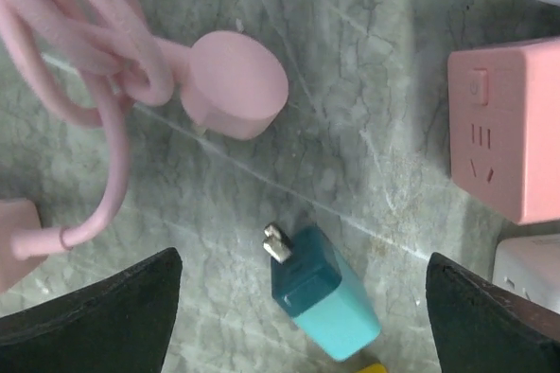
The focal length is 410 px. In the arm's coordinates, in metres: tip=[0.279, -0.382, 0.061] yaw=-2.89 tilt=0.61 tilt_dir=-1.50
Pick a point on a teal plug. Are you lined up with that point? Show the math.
Teal plug: pixel (325, 302)
Spot straight below the gripper: (296, 221)
Error right in the picture ~ 0.008 m
Error up in the picture ~ -0.021 m
Picture right, in the arm's axes = (cos(yaw), sin(yaw)) = (cos(-2.89), sin(-2.89)) = (-0.969, -0.249)
Picture up, in the arm's axes = (-sin(yaw), cos(yaw)) = (0.249, -0.969)
Move = error right * picture right + error up * picture up = 0.008 * (-0.969, -0.249) + (-0.021) * (0.249, -0.969) = (-0.013, 0.018) m
Target = tip + move = (0.279, -0.382) + (-0.013, 0.018) = (0.266, -0.364) m
Distance to move = sqrt((-0.013)**2 + 0.018**2) = 0.022 m
Lined up (within 0.02 m)? 0.022 >= 0.02, so no
